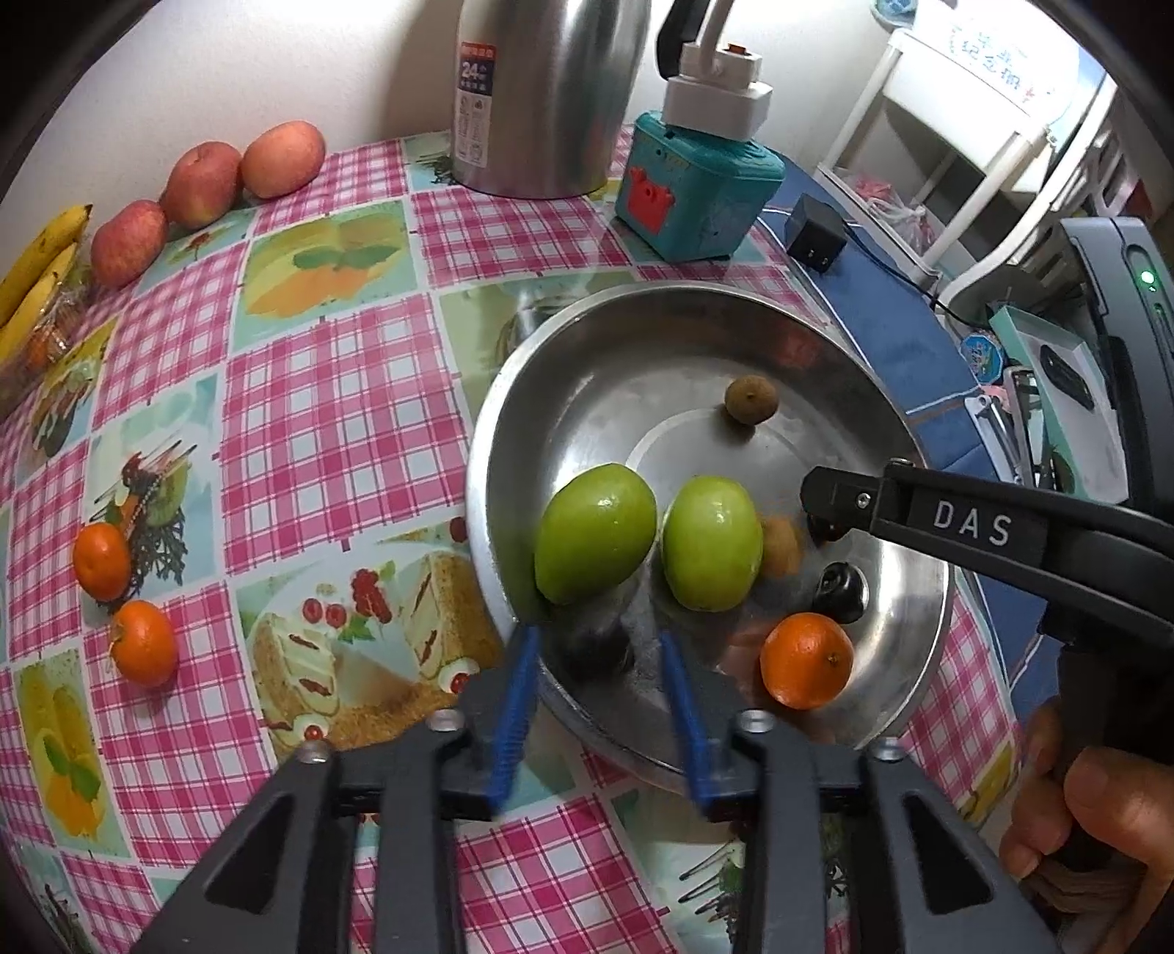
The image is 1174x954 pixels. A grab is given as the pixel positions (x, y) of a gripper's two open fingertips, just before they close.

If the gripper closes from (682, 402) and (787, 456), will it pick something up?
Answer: No

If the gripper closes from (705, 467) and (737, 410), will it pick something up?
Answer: No

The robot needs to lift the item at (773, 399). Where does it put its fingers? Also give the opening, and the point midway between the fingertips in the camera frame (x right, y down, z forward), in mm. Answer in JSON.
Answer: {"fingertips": [[707, 400], [776, 416]], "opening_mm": 40, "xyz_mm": [74, -54, 211]}

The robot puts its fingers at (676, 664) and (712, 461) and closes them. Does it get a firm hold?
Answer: Yes

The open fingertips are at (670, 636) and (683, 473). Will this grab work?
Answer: Yes

